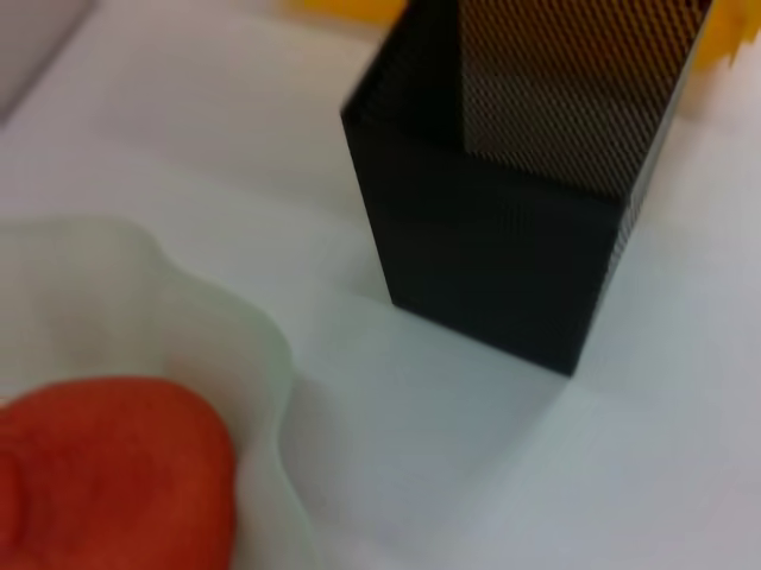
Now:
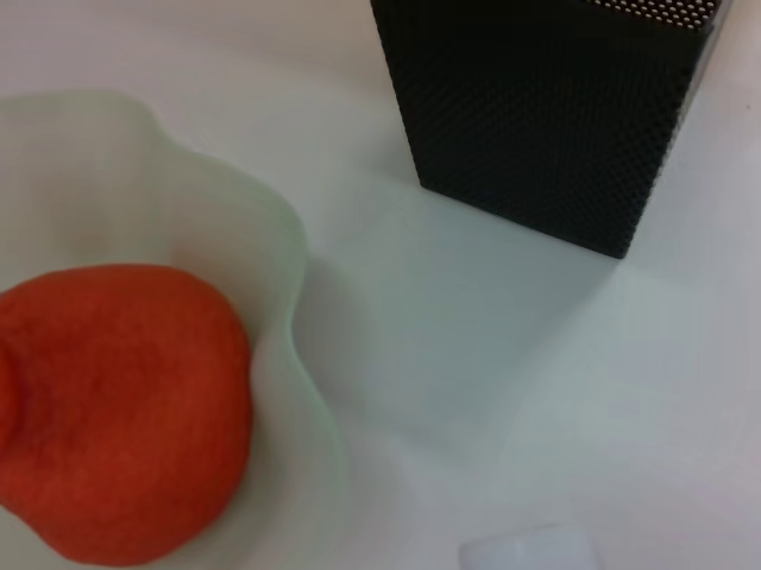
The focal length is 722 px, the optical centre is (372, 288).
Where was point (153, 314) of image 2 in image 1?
[149, 425]
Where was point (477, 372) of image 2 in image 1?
[444, 479]
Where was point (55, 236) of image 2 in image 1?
[55, 349]
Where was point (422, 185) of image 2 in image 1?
[394, 304]
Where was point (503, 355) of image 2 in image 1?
[468, 464]
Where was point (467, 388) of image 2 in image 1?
[435, 495]
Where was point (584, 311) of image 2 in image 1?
[540, 423]
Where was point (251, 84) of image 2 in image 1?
[241, 210]
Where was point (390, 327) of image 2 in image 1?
[364, 435]
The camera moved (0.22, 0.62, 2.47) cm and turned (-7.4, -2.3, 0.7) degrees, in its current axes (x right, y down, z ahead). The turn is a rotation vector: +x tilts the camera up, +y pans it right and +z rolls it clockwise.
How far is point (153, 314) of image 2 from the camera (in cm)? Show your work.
Match in image 1: (149, 425)
Lens distortion: small
With the camera's turn undone = (149, 425) rotated by (7.4, 2.3, -0.7) degrees = (185, 332)
Disparity in x = 185 - 153 = 32 px
Pixels from centre = 185 - 372 = -187 px
Depth = (focal length · move right - pixels from centre · move ahead) / disparity = (722 · 0.22 - (-187) · 2.47) / 32 = (158.84 - (-461.89)) / 32 = 620.73 / 32 = 19.4 cm
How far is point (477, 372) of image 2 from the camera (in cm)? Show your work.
Match in image 1: (444, 479)
Lens distortion: small
With the camera's turn undone = (444, 479) rotated by (7.4, 2.3, -0.7) degrees = (473, 382)
Disparity in y = 382 - 372 = 10 px
Pixels from centre = 382 - 288 = 94 px
Depth = (focal length · move down - pixels from centre · move ahead) / disparity = (722 · 0.62 - 94 · 2.47) / 10 = (447.64 - 232.18) / 10 = 215.46 / 10 = 21.5 cm
